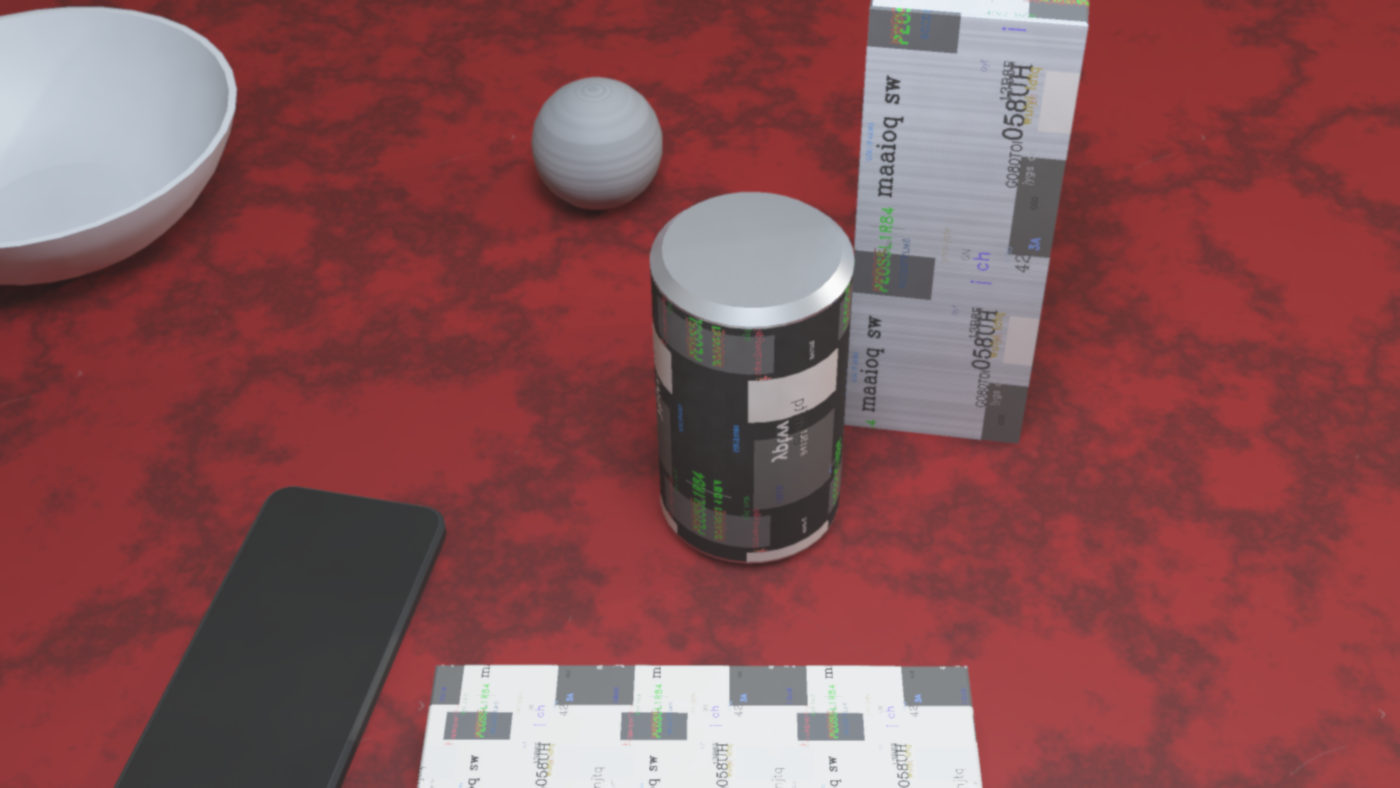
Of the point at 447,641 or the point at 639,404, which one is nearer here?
the point at 447,641

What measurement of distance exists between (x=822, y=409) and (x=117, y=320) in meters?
0.319

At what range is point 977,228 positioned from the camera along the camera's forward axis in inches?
23.44

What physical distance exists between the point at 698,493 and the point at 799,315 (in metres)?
0.090

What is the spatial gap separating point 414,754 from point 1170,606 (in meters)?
0.264

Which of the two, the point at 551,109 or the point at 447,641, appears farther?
the point at 551,109

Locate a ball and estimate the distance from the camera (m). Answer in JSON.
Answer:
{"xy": [596, 143], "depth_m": 0.729}

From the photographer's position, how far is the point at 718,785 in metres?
0.517

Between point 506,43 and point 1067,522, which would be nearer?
point 1067,522

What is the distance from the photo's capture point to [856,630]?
60.3 cm

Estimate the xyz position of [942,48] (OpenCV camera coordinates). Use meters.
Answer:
(0.076, -0.109, 0.548)

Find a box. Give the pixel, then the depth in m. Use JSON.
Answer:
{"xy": [958, 208], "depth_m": 0.591}

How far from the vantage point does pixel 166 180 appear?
2.556 ft

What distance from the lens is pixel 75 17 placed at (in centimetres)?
79.2

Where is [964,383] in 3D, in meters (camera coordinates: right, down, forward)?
(0.098, -0.004, 0.647)

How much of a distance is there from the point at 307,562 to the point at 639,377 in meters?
0.153

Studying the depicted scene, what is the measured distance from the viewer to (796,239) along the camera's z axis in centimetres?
56.3

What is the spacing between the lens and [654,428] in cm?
67.3

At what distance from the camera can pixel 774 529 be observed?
0.608 metres
